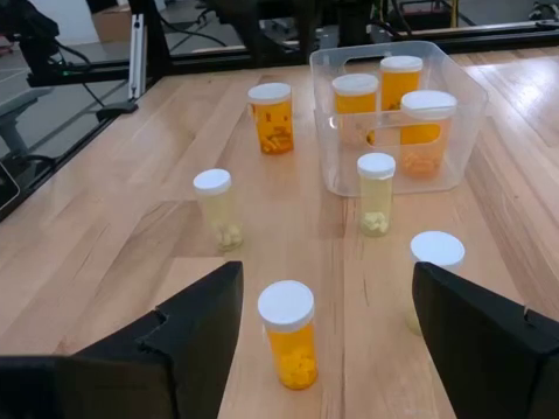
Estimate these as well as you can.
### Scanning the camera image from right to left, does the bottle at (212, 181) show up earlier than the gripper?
no

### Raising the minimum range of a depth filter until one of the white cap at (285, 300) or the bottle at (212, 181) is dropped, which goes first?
the white cap

